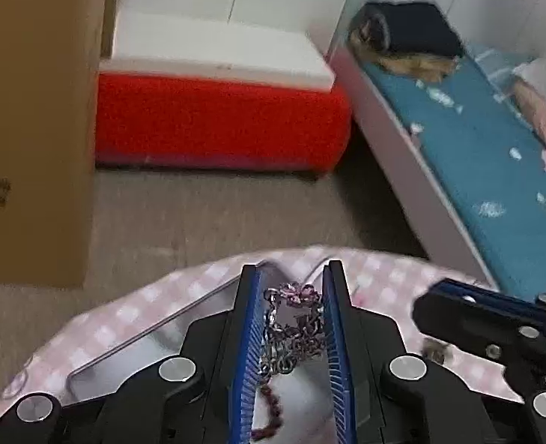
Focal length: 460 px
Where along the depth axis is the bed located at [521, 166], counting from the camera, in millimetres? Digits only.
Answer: 1183
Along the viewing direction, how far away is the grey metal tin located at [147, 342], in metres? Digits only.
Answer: 0.230
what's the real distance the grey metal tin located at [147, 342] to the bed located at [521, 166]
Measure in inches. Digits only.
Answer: 49.1
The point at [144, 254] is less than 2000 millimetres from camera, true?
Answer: Yes
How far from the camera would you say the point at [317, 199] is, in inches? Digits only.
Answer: 59.4
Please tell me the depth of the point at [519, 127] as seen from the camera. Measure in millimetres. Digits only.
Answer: 1361
